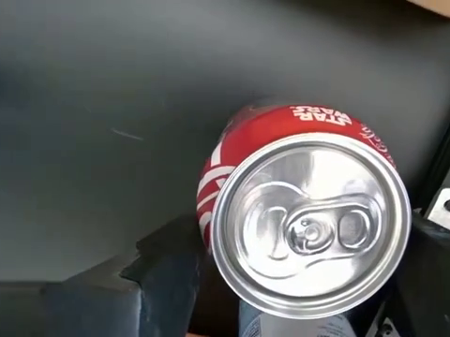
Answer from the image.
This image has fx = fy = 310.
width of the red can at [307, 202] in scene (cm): 5.8
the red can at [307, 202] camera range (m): 0.080
